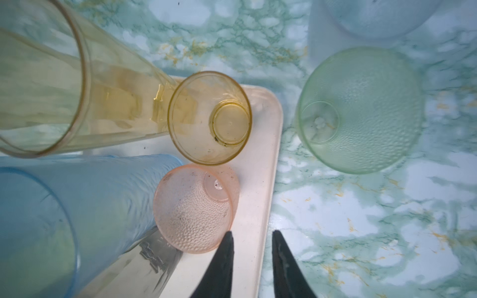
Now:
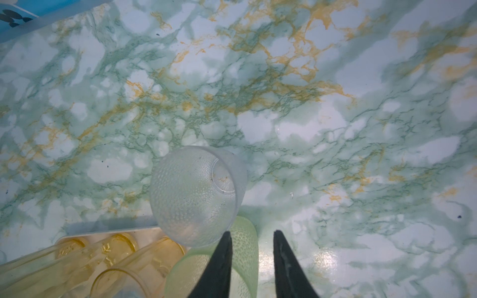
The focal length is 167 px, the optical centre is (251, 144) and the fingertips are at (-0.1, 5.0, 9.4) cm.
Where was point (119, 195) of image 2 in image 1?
[184, 42]
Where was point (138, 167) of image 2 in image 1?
[218, 15]
